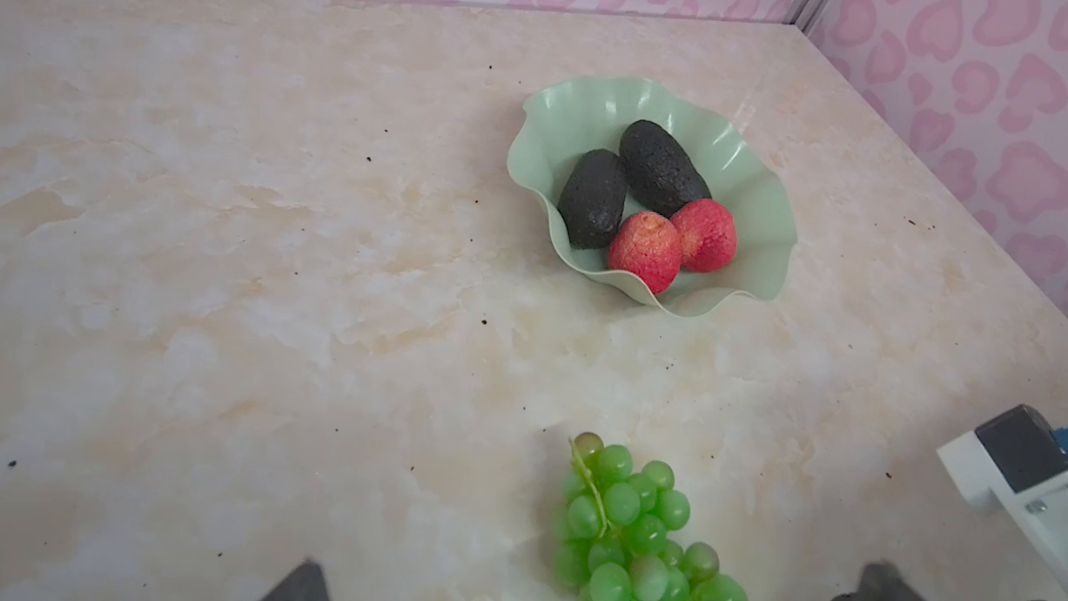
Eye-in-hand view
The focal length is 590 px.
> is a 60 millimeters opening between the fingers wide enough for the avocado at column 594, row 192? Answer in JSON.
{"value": true}
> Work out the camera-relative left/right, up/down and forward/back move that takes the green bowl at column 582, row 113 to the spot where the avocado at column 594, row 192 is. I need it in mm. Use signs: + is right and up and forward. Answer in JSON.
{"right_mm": 9, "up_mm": -66, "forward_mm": -53}
